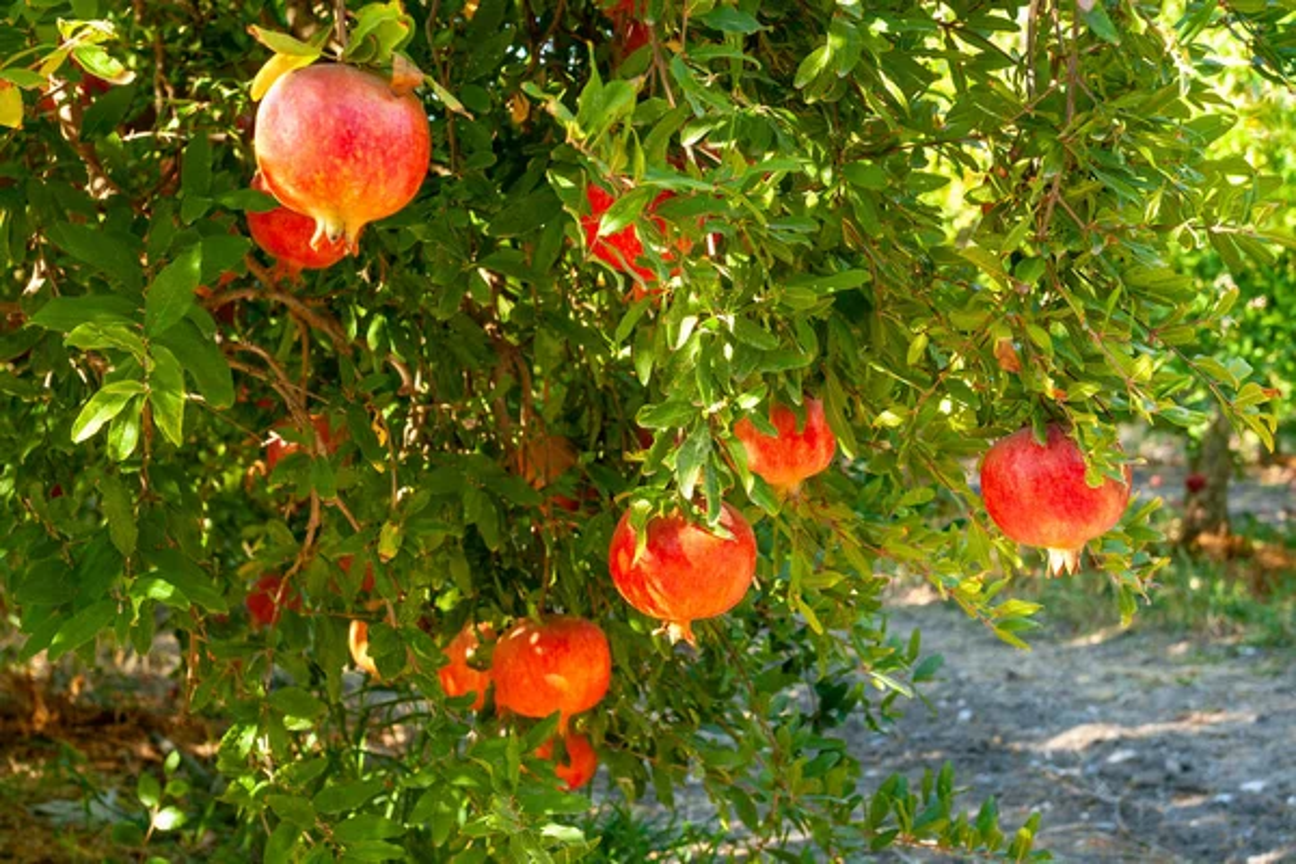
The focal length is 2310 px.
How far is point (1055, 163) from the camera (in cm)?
137.0
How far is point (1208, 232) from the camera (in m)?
1.438
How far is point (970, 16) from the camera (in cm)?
159.1
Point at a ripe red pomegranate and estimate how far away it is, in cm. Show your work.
Pixel: (342, 147)
Endpoints: (266, 93), (413, 197)
Apparent span = √((413 - 266)² + (197 - 93)²) = 180 px
Physical span ≈ 9.3 cm
Distance = focal length · physical span / apparent span = 2310 · 9.3 / 180 = 119.3 cm
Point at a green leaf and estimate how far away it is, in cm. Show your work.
Pixel: (85, 312)
Endpoints: (31, 318), (137, 307)
Apparent span = √((137 - 31)² + (318 - 307)²) = 107 px
Physical span ≈ 6.0 cm
Distance = focal length · physical span / apparent span = 2310 · 6.0 / 107 = 129.5 cm
